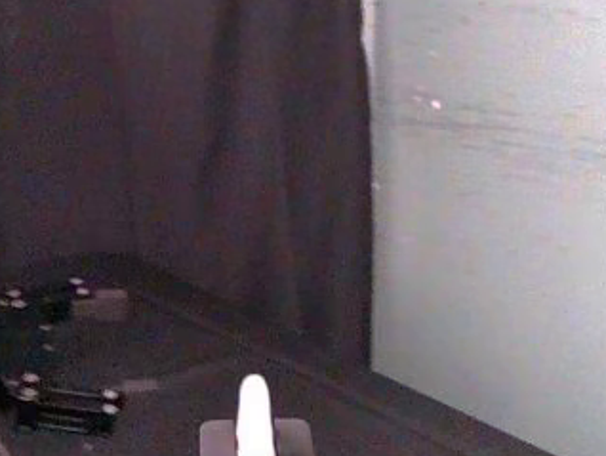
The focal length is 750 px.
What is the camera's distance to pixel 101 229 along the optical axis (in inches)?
36.54

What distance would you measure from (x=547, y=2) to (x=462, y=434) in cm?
46.5

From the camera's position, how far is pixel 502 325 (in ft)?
3.022

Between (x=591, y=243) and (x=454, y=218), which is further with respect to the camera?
(x=454, y=218)

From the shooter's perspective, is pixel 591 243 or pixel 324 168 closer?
pixel 591 243

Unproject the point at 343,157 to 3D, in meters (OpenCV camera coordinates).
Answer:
(0.050, -0.091, 0.966)

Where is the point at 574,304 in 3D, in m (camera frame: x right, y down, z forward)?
(0.286, 0.079, 0.852)

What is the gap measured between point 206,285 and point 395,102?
0.340 m

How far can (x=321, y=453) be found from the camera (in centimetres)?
53.5

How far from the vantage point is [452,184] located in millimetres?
928

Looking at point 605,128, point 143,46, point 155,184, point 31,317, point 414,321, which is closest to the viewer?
point 31,317

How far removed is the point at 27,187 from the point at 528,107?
1.883 ft

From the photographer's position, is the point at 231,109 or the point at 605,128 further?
the point at 231,109

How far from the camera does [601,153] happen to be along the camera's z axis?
2.606 feet

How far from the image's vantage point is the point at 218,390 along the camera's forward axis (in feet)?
2.004

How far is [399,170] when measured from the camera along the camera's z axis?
98.3cm

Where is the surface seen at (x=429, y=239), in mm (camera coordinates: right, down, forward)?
(155, 12, 972)

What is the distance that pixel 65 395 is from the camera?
0.395 meters

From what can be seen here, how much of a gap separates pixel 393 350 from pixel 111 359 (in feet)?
1.605

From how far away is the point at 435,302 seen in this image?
985 mm

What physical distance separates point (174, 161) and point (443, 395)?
1.488 ft

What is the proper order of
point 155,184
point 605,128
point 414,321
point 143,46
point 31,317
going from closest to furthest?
1. point 31,317
2. point 605,128
3. point 143,46
4. point 155,184
5. point 414,321

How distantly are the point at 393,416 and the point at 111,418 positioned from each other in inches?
9.95
